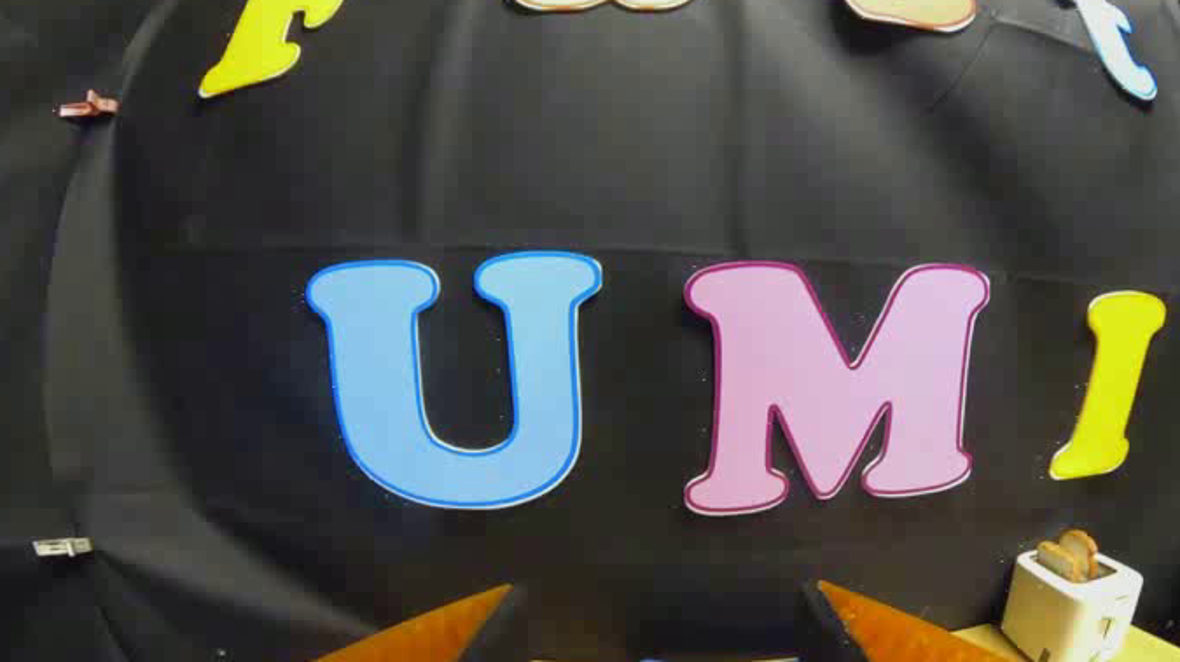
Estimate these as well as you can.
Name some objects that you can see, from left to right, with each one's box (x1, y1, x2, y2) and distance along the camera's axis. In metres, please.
1. blue letter U: [308, 252, 601, 508]; 0.541 m
2. pink letter M: [684, 262, 989, 515]; 0.574 m
3. yellow letter: [1049, 292, 1166, 480]; 0.540 m

